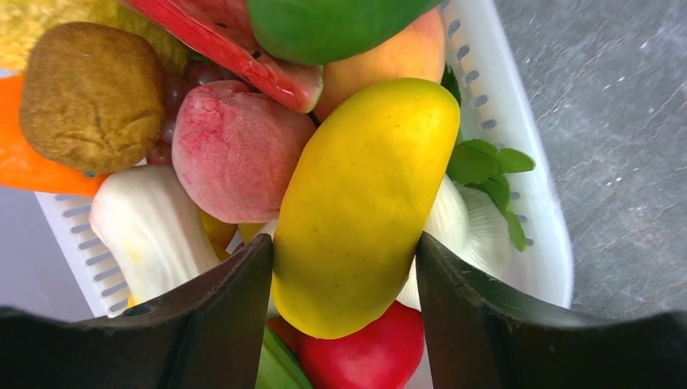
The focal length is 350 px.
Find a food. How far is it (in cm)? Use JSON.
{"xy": [91, 109], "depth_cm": 14.3}
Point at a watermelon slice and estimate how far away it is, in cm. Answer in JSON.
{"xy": [208, 23], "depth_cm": 12.6}
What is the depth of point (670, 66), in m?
0.258
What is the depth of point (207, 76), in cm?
18.4
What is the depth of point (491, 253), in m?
0.181
